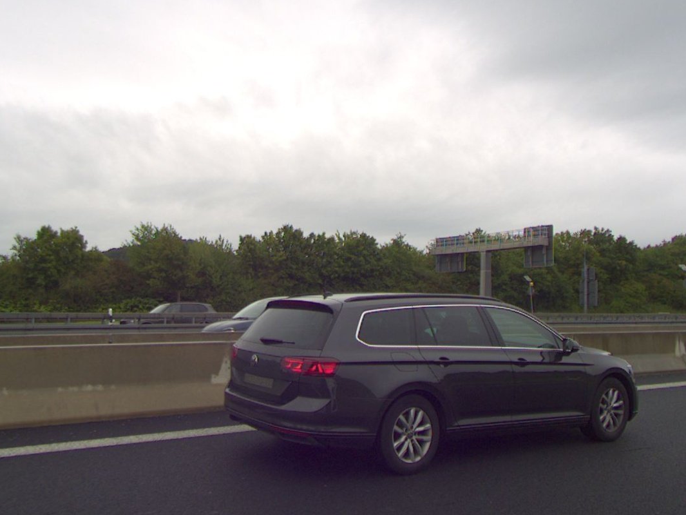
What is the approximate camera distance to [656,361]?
44.9ft

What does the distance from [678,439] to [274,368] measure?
4785mm

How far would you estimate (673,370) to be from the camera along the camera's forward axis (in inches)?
529

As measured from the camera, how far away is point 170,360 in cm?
447

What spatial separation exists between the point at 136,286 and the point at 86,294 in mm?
5721

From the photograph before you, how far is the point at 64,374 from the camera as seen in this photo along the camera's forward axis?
6.58m

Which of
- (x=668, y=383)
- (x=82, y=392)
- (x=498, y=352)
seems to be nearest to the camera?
(x=498, y=352)

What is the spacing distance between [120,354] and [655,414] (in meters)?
6.59

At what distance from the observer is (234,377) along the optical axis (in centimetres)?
447

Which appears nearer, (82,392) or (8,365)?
(8,365)

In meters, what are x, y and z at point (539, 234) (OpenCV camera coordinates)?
(17.05, -1.92, 59.22)

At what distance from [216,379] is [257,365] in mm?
352

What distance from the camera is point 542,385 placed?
6395mm

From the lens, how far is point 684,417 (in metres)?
8.18

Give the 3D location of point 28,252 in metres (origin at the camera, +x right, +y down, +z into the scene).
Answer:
(-7.58, -0.13, 14.43)

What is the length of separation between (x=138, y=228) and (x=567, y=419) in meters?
75.3

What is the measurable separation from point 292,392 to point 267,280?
73.9 m

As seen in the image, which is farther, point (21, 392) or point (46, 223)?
point (46, 223)

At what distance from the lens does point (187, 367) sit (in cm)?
452

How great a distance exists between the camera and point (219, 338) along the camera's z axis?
460 centimetres

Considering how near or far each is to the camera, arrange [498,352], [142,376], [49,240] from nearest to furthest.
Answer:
[142,376], [498,352], [49,240]

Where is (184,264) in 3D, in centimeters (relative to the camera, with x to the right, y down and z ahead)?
(-1389, 58, 5400)

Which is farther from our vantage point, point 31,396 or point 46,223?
point 46,223
